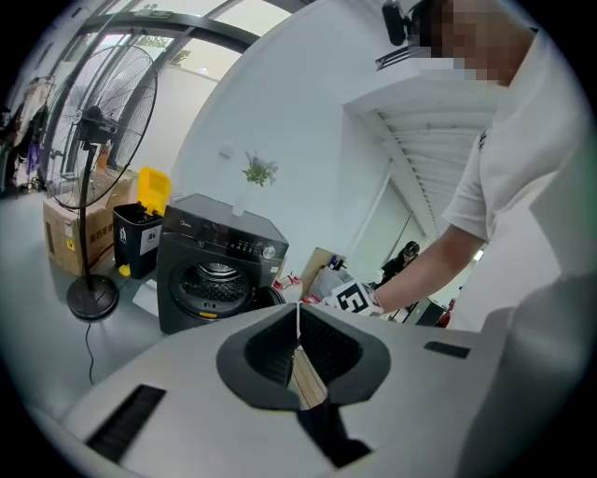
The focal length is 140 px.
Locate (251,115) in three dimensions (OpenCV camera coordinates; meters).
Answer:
(-0.416, -1.064, 0.960)

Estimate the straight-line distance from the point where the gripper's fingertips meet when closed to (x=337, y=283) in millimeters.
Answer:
1618

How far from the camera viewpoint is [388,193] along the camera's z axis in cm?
223.1

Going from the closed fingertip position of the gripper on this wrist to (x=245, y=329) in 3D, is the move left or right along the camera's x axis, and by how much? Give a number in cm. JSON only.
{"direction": "left", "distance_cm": 3.9}

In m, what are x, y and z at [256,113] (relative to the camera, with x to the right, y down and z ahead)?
(-0.371, -1.091, 0.970)

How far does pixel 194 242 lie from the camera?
509 millimetres

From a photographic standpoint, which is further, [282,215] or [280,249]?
[282,215]

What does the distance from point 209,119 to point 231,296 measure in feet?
4.56

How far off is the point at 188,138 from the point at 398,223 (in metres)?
3.66

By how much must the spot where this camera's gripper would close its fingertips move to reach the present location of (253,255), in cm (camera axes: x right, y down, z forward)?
(-22.1, 2.7, 52.1)

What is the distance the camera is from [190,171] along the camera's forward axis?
0.93 m

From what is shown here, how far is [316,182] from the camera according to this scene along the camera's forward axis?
1.43 m

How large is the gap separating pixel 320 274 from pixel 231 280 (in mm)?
1213

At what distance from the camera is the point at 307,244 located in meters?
1.65

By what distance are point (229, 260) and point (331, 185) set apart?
1350 millimetres

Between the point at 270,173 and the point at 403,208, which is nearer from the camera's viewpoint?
the point at 270,173

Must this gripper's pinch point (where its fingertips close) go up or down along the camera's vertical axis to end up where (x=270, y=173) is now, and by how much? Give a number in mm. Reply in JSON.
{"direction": "up", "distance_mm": 412}

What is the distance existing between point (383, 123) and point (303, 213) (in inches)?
66.03

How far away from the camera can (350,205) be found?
1.76 m

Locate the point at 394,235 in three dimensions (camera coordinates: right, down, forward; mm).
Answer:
(2074, -48, 2760)

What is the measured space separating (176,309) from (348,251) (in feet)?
6.65

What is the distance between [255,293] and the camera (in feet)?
2.29

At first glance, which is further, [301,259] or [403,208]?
[403,208]

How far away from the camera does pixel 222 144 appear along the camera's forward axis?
96.1 centimetres

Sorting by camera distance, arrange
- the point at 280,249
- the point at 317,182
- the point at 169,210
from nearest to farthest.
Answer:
1. the point at 169,210
2. the point at 280,249
3. the point at 317,182

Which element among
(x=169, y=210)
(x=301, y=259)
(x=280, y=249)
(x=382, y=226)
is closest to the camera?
(x=169, y=210)

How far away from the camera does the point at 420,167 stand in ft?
6.00
